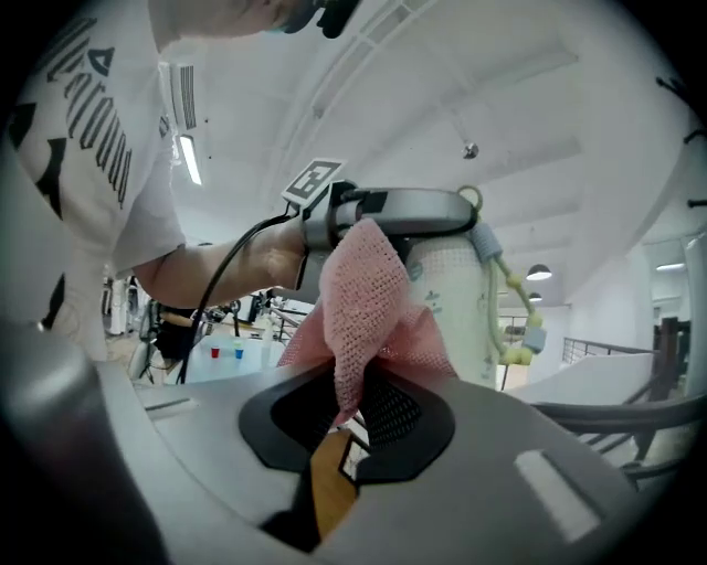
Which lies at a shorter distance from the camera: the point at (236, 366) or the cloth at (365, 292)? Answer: The closer one is the cloth at (365, 292).
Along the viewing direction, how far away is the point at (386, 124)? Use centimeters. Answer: About 176 cm.
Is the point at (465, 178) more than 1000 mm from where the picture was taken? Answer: Yes
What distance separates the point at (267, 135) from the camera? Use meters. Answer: I'd estimate 1.93 m.
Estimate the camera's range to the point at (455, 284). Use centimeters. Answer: I'd say 10 cm.
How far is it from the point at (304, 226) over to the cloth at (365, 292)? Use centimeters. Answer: The distance is about 8 cm.
